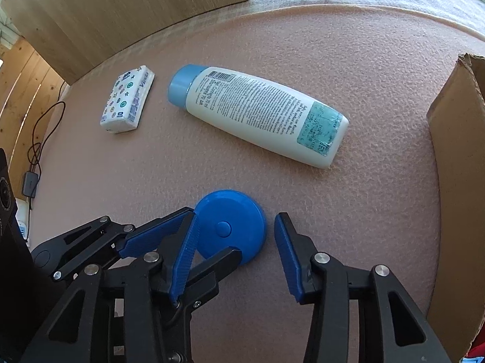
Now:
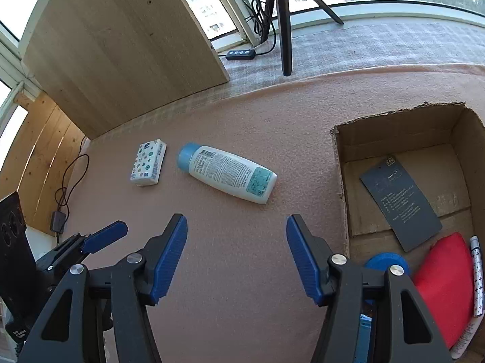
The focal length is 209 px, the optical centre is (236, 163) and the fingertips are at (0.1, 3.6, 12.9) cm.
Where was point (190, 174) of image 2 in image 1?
[188, 110]
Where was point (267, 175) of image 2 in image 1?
[334, 117]
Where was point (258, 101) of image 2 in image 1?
[297, 20]
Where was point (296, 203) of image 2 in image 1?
[375, 173]
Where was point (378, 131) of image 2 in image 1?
out of view
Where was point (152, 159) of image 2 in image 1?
[132, 92]
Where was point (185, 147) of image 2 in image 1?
[181, 70]
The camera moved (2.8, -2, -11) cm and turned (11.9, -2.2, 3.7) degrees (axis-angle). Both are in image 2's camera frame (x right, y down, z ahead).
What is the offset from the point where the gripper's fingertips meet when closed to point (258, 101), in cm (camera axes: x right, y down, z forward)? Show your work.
Match in image 1: (297, 20)
Lens distortion: too large to triangulate
Depth ≈ 30.6 cm
Right of the camera ≈ 3.4 cm
Down from the camera ≈ -9.5 cm
Offset = (right, down, depth) - fingertips = (3.4, -9.5, 30.6) - (0.1, 3.6, 12.9) = (3.3, -13.1, 17.7) cm
If I closed now, would that point be between the fingertips? no
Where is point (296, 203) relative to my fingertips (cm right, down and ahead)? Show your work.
Match in image 1: (375, 173)
Lens distortion: too large to triangulate
Depth ≈ 21.3 cm
Right of the camera ≈ 6.4 cm
Down from the camera ≈ 4.2 cm
Offset = (right, down, depth) - fingertips = (6.4, 4.2, 21.3) - (0.1, 3.6, 12.9) = (6.3, 0.6, 8.4) cm
If I closed now, would that point be between the fingertips? no
